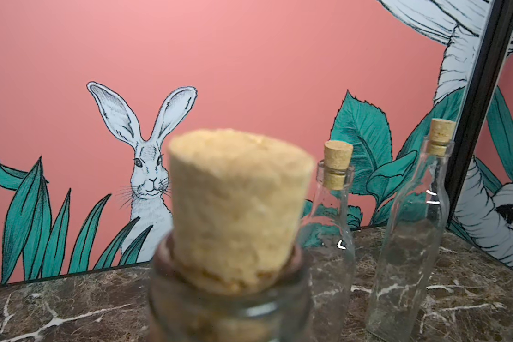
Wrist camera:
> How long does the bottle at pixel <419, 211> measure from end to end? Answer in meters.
Approximately 0.272 m
